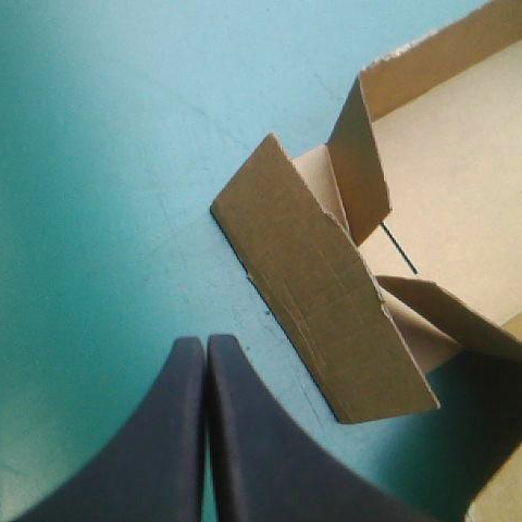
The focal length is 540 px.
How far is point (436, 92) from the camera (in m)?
0.43
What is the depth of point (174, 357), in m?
0.10
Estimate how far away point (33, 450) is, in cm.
36.1
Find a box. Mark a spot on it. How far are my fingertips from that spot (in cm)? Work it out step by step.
Where the fingertips would meet: pixel (207, 375), depth ≈ 12.0 cm
Box: pixel (319, 260), depth ≈ 32.2 cm
Ahead = object depth − fingertip depth = 32.2 − 12.0 = 20.2 cm
Right of the fingertips ≈ 7.0 cm
Down from the fingertips ≈ -1.6 cm
Straight-line distance = √(ahead² + right² + down²) = √(20.2² + 7.0² + (-1.6)²) = 21.4 cm
